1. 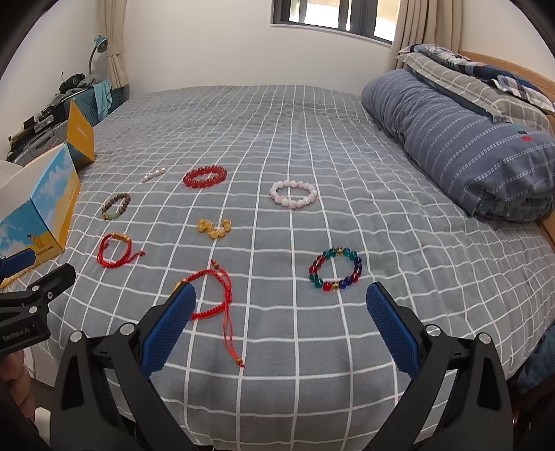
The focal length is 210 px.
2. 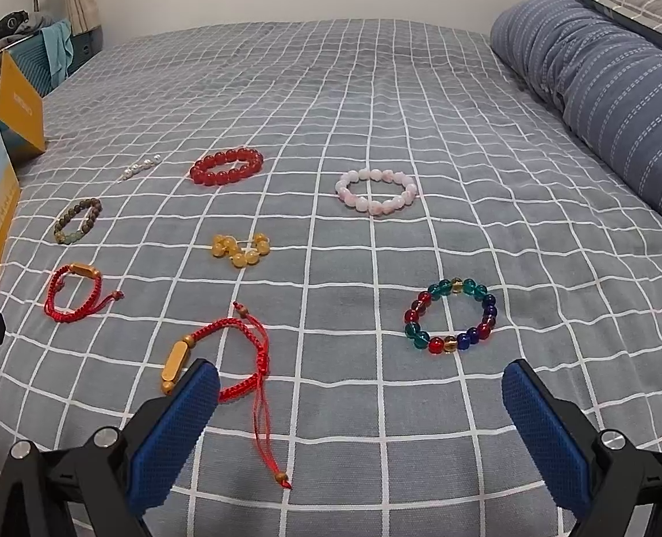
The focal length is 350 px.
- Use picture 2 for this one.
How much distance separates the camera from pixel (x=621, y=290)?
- The camera is 22.7 cm from pixel (x=621, y=290).
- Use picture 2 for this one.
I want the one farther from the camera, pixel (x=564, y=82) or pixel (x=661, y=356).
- That would be pixel (x=564, y=82).
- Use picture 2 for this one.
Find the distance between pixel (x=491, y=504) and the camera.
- Around 13.6 cm.
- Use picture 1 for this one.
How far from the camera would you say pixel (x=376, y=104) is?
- Approximately 73.5 cm.
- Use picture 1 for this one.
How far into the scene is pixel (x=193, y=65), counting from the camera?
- I'd estimate 92.1 cm.
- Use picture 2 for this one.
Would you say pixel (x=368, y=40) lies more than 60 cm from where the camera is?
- yep
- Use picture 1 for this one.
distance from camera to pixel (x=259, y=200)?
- Maybe 32.9 cm.
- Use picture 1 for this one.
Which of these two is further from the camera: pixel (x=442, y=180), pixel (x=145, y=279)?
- I'd go with pixel (x=442, y=180).
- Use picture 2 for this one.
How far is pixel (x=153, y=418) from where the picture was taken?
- Roughly 7.6 cm.
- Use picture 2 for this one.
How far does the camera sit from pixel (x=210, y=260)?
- That's 26.5 cm.
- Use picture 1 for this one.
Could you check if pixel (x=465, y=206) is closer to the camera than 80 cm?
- yep
